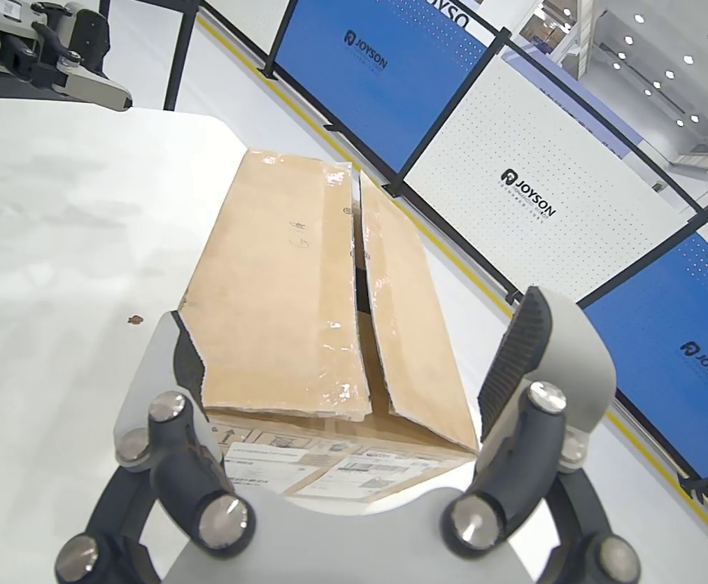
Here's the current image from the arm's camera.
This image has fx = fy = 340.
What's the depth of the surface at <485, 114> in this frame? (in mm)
roughly 2024 mm

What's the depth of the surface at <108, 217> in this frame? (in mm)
roughly 423 mm

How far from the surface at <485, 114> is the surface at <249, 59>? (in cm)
roughly 183.7 cm

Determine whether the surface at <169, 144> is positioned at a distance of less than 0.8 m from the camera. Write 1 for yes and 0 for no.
1

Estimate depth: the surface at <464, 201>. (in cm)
roughly 230.0 cm

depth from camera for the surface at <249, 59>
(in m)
roughly 2.505 m

